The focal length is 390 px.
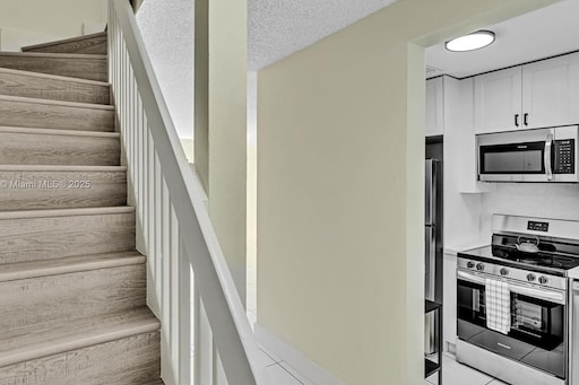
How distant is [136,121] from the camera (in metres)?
1.60

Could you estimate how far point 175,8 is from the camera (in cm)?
210

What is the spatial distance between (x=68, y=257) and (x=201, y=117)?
857 millimetres

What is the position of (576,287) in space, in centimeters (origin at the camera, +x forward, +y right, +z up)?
(244, 187, -62)

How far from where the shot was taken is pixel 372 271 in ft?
7.66

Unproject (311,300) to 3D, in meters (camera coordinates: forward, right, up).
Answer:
(2.87, 0.17, -0.80)

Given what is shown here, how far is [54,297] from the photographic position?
1.41 m

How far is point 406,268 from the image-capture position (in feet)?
6.96

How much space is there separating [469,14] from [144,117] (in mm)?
1491

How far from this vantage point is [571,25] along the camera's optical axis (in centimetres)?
221

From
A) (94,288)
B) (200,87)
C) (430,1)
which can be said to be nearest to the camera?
(200,87)

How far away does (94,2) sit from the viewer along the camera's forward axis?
3.66 meters

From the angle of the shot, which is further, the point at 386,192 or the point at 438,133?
the point at 438,133

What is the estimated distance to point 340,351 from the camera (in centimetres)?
259

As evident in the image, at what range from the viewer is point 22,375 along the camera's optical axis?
1210mm

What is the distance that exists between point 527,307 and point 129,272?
2640mm

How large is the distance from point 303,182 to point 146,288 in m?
1.60

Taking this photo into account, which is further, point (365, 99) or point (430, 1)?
point (365, 99)

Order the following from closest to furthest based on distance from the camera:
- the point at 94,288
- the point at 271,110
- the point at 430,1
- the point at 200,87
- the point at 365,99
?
the point at 200,87 < the point at 94,288 < the point at 430,1 < the point at 365,99 < the point at 271,110

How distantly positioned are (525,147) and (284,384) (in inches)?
101

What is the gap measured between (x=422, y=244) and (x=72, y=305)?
1696 millimetres

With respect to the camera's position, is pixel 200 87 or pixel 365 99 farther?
pixel 365 99

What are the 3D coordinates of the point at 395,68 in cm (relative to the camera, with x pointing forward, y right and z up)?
(212, 59, 70)
